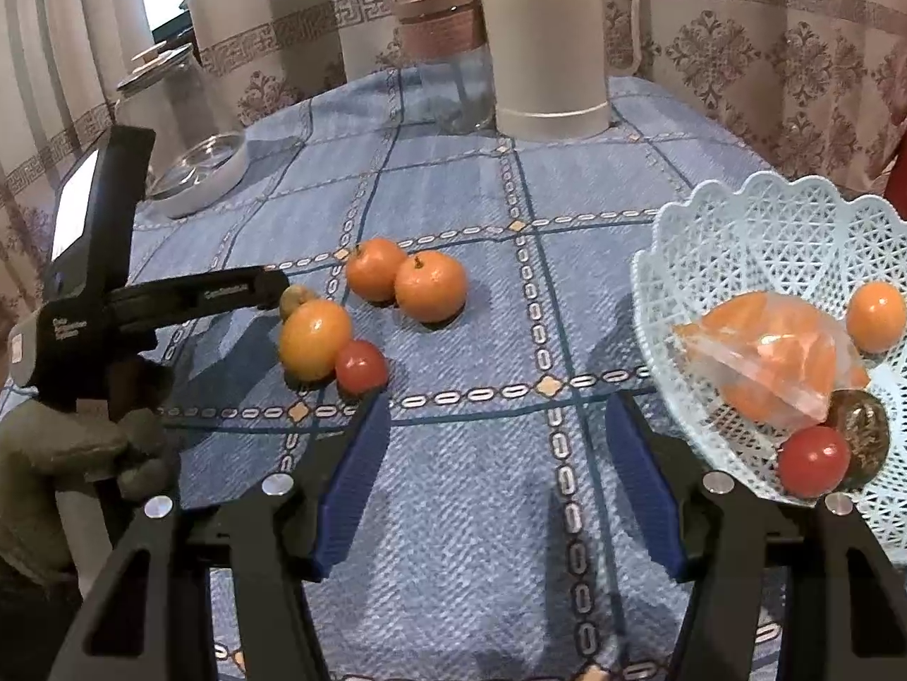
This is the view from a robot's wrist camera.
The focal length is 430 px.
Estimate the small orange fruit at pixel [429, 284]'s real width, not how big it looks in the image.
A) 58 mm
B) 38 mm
B) 38 mm
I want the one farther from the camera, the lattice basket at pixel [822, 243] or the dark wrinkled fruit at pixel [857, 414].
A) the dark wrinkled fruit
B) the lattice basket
B) the lattice basket
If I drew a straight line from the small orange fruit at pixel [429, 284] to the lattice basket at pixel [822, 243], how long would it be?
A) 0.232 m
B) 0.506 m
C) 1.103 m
A) 0.232 m
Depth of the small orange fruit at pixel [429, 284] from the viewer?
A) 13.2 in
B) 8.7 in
B) 8.7 in
